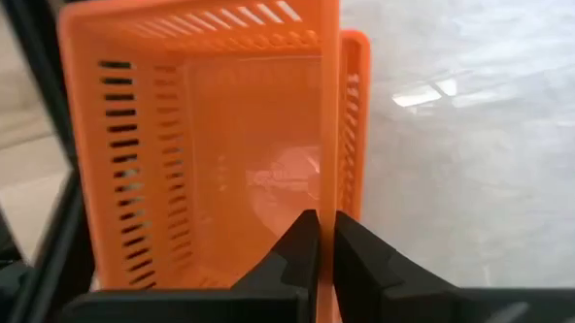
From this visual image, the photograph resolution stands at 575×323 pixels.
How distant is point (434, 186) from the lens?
20.6 centimetres

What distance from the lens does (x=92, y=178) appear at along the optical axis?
13.3 cm

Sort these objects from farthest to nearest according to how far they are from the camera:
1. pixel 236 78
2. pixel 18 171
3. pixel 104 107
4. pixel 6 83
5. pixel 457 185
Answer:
pixel 18 171 → pixel 6 83 → pixel 457 185 → pixel 236 78 → pixel 104 107

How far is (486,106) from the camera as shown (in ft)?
0.615

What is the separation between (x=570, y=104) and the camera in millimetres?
178

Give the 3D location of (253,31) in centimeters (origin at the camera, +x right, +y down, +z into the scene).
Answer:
(-1.4, -5.3, 12.8)

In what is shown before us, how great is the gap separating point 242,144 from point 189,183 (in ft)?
0.133

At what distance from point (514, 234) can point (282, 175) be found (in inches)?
6.39

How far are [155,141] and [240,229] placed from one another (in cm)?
6.9

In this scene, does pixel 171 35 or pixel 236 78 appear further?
pixel 236 78

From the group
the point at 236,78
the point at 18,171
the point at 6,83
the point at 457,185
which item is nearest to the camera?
the point at 236,78

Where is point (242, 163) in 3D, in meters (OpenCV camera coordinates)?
(-0.025, 0.001, 0.179)

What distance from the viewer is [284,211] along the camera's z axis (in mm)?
179

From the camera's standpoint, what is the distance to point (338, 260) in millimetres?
84

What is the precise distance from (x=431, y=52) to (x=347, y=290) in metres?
0.163

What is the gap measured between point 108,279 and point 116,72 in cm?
9.2

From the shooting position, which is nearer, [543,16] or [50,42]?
[543,16]

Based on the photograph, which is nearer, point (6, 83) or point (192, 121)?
point (192, 121)

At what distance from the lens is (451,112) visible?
0.631 feet

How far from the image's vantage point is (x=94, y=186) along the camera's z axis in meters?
0.133

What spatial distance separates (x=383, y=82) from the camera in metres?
0.196

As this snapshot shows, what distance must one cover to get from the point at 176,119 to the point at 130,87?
0.104 ft

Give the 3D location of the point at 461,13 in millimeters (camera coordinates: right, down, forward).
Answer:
(100, -85, 178)
